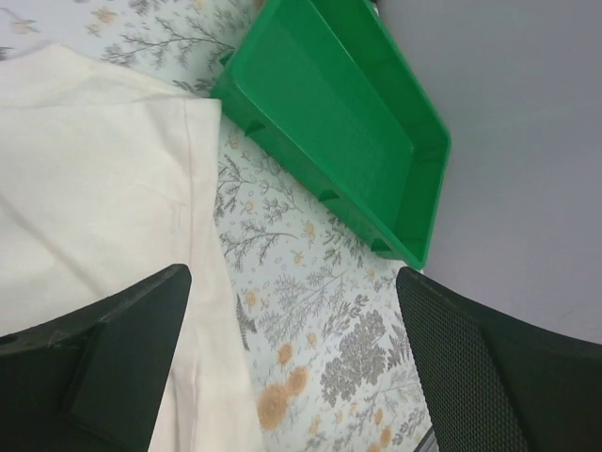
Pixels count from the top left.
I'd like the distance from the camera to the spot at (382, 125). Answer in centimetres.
57.5 cm
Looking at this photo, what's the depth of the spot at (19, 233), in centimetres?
24.8 cm
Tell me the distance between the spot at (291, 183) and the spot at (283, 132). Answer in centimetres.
9.4 cm
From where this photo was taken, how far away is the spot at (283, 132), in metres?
0.345 m
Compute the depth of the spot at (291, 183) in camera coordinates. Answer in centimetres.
43.2 cm
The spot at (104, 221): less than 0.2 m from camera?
nope
